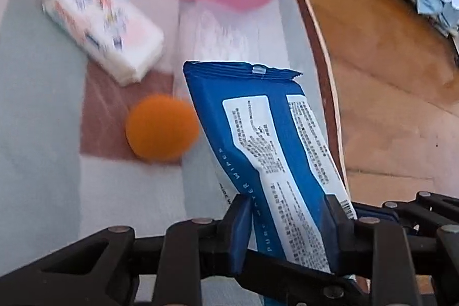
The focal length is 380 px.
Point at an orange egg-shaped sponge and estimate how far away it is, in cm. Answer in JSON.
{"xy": [162, 128], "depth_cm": 20.4}
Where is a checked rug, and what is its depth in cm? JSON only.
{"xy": [26, 158], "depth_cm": 17.0}
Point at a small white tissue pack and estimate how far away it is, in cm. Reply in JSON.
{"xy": [102, 25], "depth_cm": 21.2}
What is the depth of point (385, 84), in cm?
50.5
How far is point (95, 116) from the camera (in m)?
0.21
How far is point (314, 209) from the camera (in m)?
0.16
